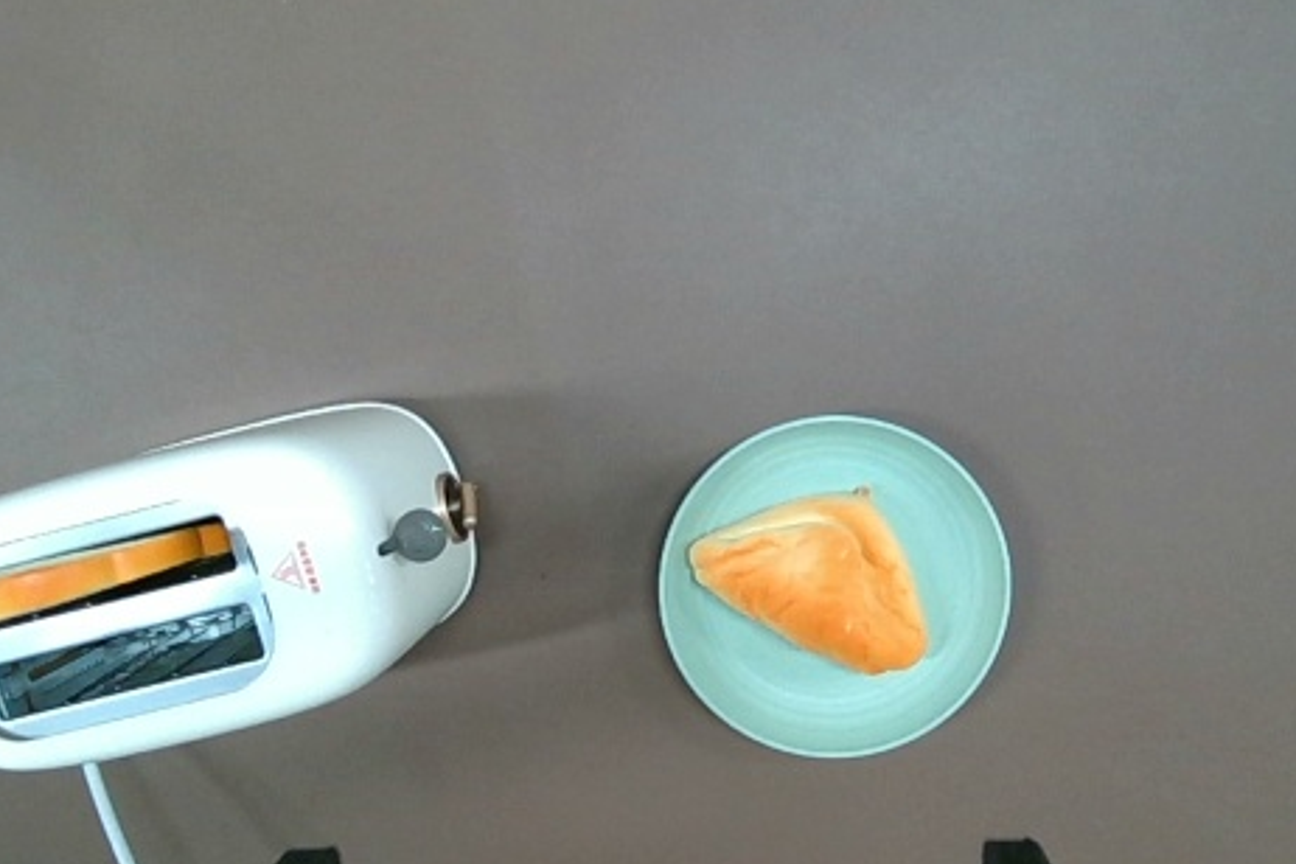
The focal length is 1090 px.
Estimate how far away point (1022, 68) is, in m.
0.594
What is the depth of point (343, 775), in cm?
65.8
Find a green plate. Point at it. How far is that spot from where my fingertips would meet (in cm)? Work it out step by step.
Where the fingertips would meet: at (673, 834), depth ≈ 15.5 cm
Green plate: at (941, 660), depth ≈ 63.0 cm
Ahead = object depth − fingertip depth = 63.0 − 15.5 = 47.5 cm
Right of the fingertips ≈ 12.6 cm
Down from the fingertips ≈ 6.2 cm
Total distance = √(ahead² + right² + down²) = √(47.5² + 12.6² + 6.2²) = 49.5 cm
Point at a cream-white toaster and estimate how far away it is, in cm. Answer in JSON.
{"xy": [183, 587], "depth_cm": 48.3}
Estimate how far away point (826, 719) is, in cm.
63.6
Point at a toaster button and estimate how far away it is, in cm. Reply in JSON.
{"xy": [416, 534], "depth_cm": 48.6}
